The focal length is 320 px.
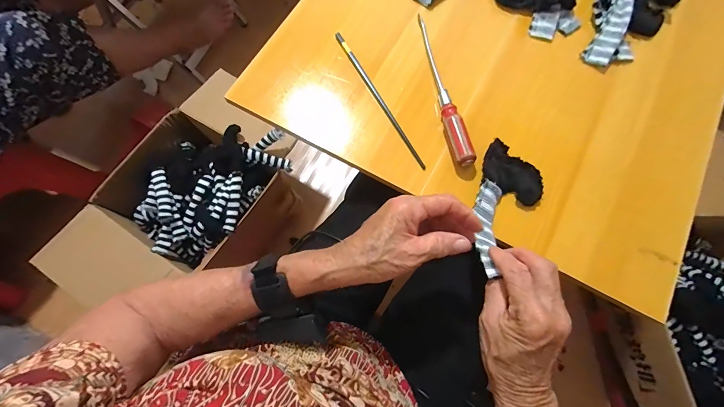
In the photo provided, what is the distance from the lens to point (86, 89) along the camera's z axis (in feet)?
2.477

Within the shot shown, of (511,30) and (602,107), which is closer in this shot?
(602,107)

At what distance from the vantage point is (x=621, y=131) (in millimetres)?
420

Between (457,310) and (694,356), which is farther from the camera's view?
(694,356)

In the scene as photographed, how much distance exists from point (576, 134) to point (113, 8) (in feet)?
4.410

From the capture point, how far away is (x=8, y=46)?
59.2 centimetres

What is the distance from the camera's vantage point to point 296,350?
33.1 cm

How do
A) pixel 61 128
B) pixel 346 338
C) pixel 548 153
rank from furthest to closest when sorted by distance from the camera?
pixel 61 128, pixel 548 153, pixel 346 338

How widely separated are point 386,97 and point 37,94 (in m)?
0.745

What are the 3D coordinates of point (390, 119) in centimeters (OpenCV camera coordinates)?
(3.8, -11.2, 43.2)

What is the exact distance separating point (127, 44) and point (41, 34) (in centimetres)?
22.0

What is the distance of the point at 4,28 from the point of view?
0.584 metres

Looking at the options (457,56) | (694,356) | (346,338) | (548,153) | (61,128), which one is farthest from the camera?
(61,128)

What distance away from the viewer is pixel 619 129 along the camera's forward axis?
0.421 meters

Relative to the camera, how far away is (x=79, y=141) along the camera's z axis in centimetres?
108.6

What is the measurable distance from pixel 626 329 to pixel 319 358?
0.731 m

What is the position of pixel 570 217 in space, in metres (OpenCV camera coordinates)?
(0.249, 0.017, 0.386)

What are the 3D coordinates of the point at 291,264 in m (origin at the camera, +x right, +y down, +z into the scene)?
(-0.064, 0.056, 0.295)

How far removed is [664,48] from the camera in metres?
0.459

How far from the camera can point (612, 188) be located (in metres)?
0.399

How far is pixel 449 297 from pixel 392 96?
27.8 cm

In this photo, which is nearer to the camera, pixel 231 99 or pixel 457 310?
pixel 457 310

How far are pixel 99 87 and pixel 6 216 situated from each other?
366 mm
